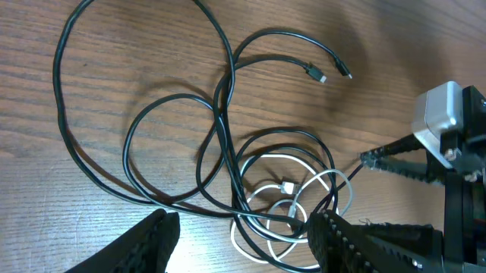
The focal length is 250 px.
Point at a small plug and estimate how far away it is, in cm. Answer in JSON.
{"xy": [314, 72], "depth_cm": 29.5}
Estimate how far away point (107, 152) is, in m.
0.224
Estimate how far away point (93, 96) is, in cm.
21.6
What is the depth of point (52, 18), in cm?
19.9
